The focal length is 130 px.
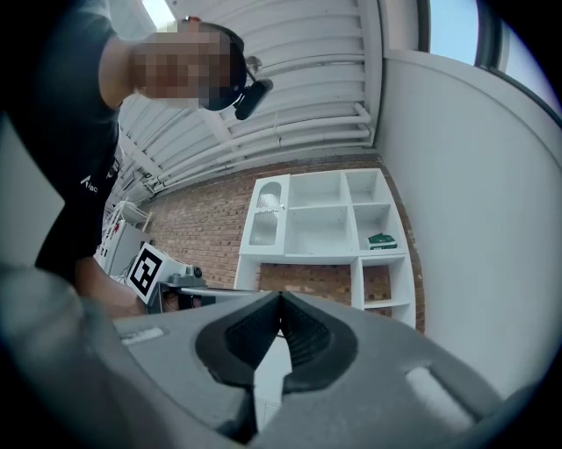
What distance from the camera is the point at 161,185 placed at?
7.301ft

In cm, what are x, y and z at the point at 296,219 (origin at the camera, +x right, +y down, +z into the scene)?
(12.0, -2.4, 104.3)

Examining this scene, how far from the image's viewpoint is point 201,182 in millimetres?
2146

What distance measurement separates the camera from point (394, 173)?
114.1 centimetres

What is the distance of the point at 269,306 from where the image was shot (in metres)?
0.090

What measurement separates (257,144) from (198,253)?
159.0cm

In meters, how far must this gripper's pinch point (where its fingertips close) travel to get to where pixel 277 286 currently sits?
1.004

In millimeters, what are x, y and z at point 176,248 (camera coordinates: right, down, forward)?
(-1448, 357, 1531)

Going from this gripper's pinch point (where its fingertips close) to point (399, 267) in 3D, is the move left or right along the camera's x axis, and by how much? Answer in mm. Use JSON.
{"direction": "right", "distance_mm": 714}

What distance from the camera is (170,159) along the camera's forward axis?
217.8 centimetres

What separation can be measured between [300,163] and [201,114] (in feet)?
5.288

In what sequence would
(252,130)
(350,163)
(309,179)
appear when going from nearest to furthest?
(309,179)
(350,163)
(252,130)

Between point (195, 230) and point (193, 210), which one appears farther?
point (193, 210)

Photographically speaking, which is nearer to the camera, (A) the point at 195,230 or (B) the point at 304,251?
(B) the point at 304,251

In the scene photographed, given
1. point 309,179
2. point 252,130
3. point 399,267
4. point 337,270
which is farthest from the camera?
point 252,130

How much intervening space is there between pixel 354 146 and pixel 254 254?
172.3 cm

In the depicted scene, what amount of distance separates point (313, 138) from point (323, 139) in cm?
12.4

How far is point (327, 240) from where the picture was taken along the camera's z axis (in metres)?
1.001

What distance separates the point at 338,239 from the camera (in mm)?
978

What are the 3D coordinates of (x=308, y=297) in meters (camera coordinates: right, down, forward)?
(0.022, 0.060, 0.097)

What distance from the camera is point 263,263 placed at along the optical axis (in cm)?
112.5

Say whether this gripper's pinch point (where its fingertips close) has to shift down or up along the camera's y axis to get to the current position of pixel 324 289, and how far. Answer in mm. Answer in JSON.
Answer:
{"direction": "down", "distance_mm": 445}

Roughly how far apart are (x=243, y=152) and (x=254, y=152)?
152mm

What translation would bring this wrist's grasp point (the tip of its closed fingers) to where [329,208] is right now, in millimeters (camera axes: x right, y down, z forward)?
(337, -152, 763)

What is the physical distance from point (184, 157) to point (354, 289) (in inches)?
129.24

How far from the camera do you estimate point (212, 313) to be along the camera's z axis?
6.1cm

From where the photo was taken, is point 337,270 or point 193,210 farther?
point 193,210
